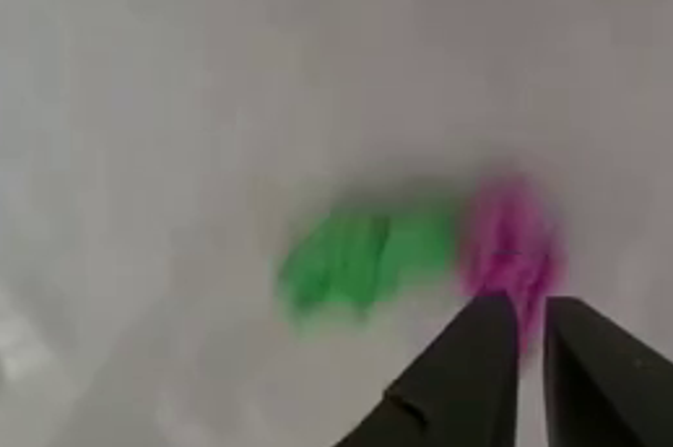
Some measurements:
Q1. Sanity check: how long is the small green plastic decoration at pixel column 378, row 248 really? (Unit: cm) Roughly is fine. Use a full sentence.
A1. Lengthwise, the small green plastic decoration at pixel column 378, row 248 comes in at around 3 cm.

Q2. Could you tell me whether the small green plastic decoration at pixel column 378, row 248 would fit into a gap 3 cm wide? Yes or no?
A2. yes

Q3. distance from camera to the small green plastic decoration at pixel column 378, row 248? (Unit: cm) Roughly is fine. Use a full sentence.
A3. Along the camera's viewing axis, the small green plastic decoration at pixel column 378, row 248 is 15 cm out.

